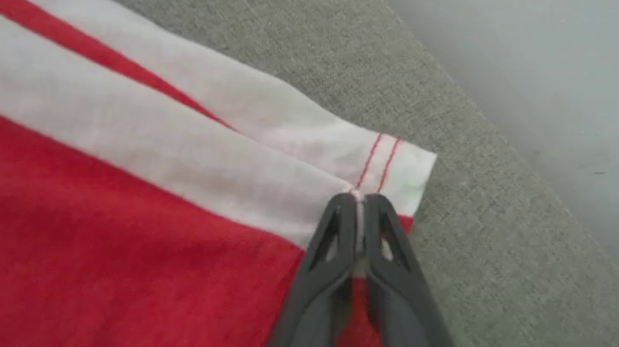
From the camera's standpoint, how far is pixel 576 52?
0.595ft

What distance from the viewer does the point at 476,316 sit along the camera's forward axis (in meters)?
0.120

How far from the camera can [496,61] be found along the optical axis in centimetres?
22.1

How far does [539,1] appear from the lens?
0.595 ft

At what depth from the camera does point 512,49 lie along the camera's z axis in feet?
0.682

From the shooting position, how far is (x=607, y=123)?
190 mm

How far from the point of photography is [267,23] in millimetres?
143
